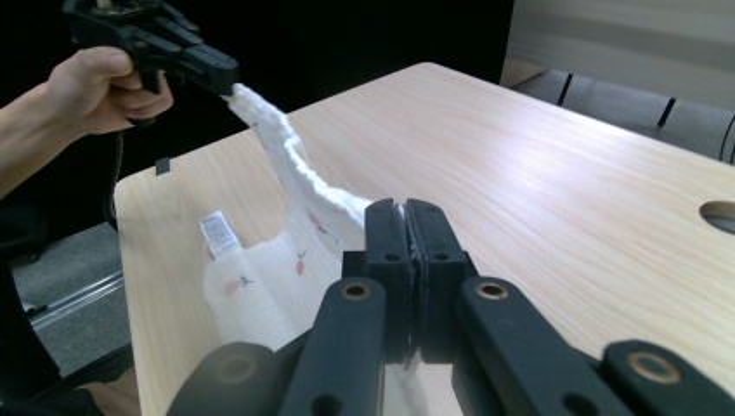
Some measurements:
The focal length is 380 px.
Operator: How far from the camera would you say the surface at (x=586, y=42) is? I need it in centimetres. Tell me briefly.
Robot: 144.6 centimeters or so.
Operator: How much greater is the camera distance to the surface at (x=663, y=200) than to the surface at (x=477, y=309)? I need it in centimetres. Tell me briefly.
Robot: Around 31.3 centimeters deeper.
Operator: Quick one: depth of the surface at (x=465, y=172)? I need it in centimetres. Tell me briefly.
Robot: Roughly 45.7 centimeters.
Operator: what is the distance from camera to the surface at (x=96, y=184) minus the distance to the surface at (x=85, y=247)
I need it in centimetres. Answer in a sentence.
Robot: My estimate is -19.9 centimeters.
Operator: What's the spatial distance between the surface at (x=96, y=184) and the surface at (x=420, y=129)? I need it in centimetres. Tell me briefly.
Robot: Roughly 128.3 centimeters in a straight line.
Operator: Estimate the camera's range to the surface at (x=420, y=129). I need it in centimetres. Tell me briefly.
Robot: About 55.3 centimeters.
